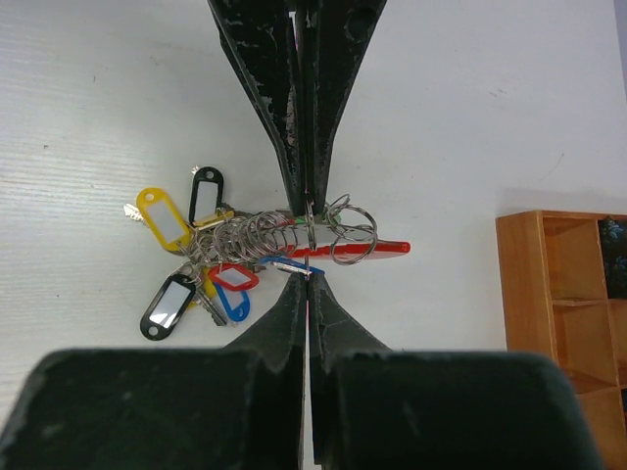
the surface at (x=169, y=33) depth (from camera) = 29 cm
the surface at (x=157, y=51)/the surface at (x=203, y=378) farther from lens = the surface at (x=157, y=51)
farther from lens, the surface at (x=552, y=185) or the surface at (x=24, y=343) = the surface at (x=552, y=185)
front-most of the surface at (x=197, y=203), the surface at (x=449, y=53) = the surface at (x=197, y=203)
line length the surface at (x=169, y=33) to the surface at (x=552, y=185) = 42 cm
